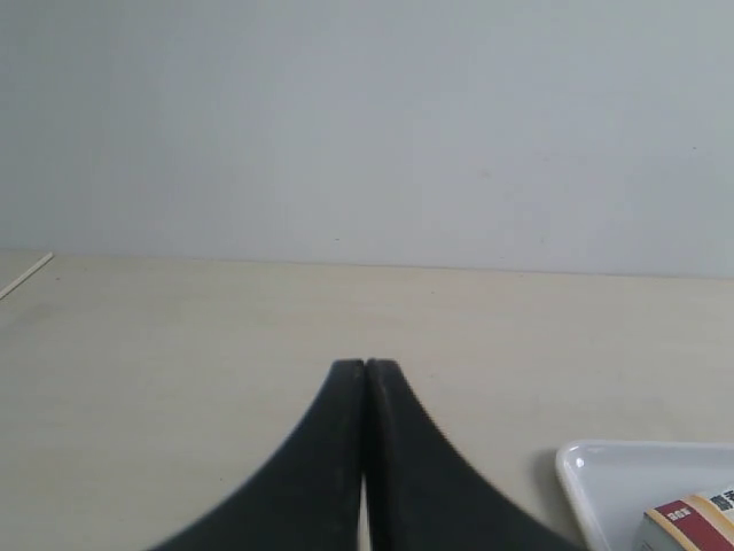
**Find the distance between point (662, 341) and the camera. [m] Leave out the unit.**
0.568

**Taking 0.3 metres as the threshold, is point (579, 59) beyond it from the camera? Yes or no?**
yes

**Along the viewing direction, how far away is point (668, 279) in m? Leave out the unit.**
0.704

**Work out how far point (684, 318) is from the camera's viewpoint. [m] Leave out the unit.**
0.613

